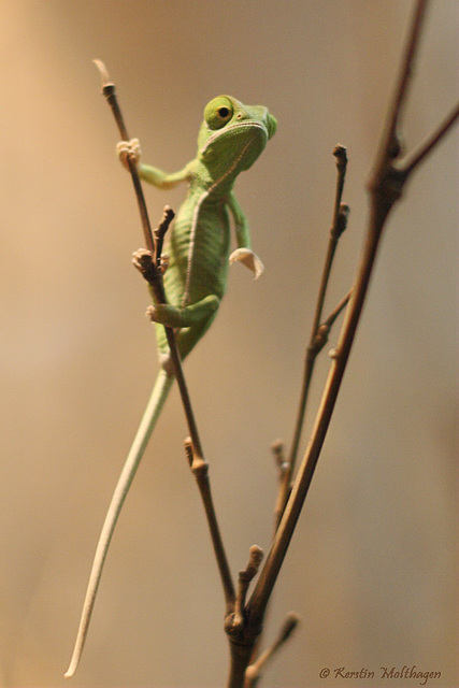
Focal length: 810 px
[request] Roughly how long would you say the green chameleon is? Tell me briefly.
[reply] 8.4 cm.
[request] camera to the green chameleon distance pls
Tell me briefly.
[reply] Roughly 11.4 cm from the viewpoint.
[request] Actual length of the bare twig @ (x=159, y=297), please. Tell me briefly.
[reply] 7.1 cm end to end.
[request] Tell me the distance from the viewpoint to the bare twig @ (x=159, y=297). Answer in a sentence.
[reply] I'd estimate 10.3 cm.
